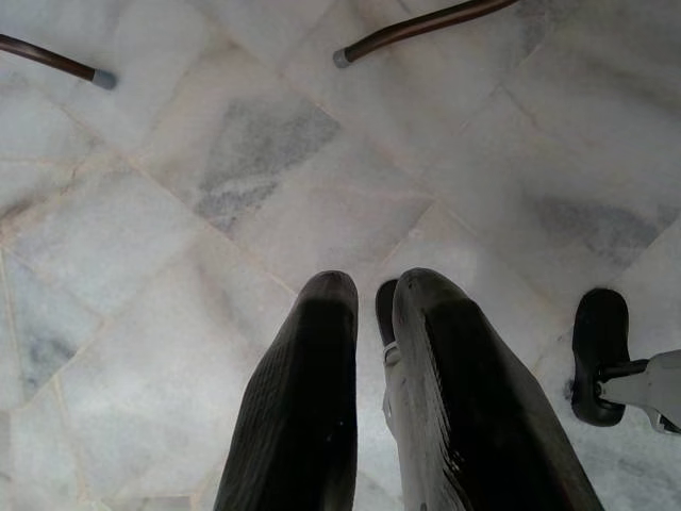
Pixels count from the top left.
[request] Tell me how far into the scene the point at (x=135, y=183) sits, measured from the camera.
Options: 71.0 cm | 100.0 cm | 50.5 cm | 35.9 cm
[reply] 71.0 cm
[request] Give me the depth of the floor tiles at (x=214, y=181).
Options: 69.9 cm | 98.3 cm
[reply] 69.9 cm
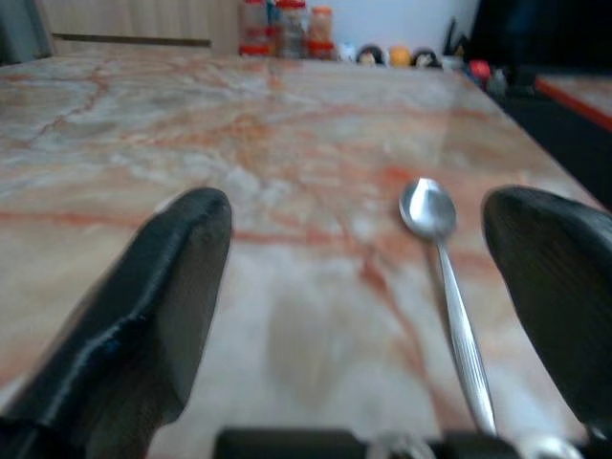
[request] Tell me how far into the scene the spoon at (x=445, y=259) sits, measured from the camera.
Options: 102.3 cm | 46.9 cm | 21.5 cm | 222.7 cm
[reply] 21.5 cm
[request] Give me the depth of the point at (x=349, y=117).
Options: 49.6 cm | 25.0 cm | 35.2 cm
[reply] 49.6 cm
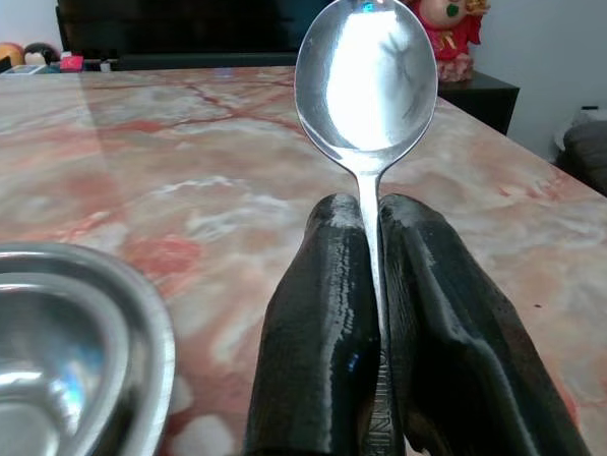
[request] Tell me how far into the scene the point at (x=262, y=198) sits, measured from the camera.
Options: 32.4 cm | 69.1 cm
[reply] 32.4 cm
[request] Give me the depth of the steel spoon at (x=365, y=69).
Options: 24.6 cm | 2.9 cm | 12.0 cm | 5.9 cm
[reply] 12.0 cm
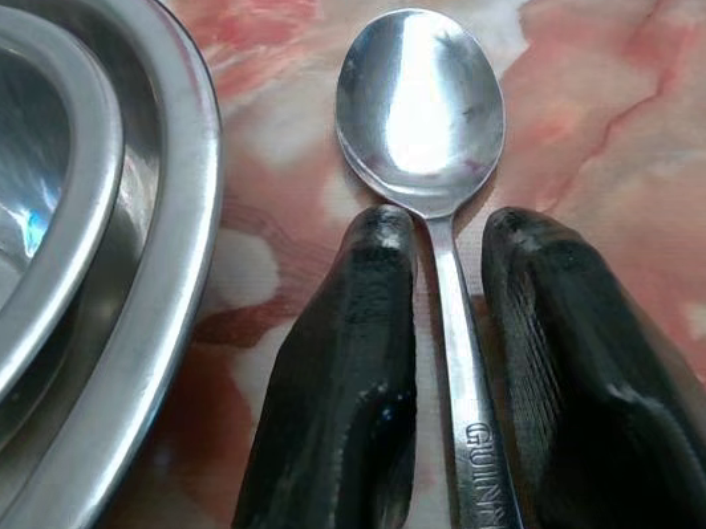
[request] Tell me how far into the scene the spoon at (x=426, y=106) sits, measured from the camera.
Options: 5.7 cm | 25.3 cm | 12.0 cm
[reply] 12.0 cm
[request] Give me the depth of the point at (x=191, y=142).
Options: 8.5 cm | 17.8 cm
[reply] 8.5 cm
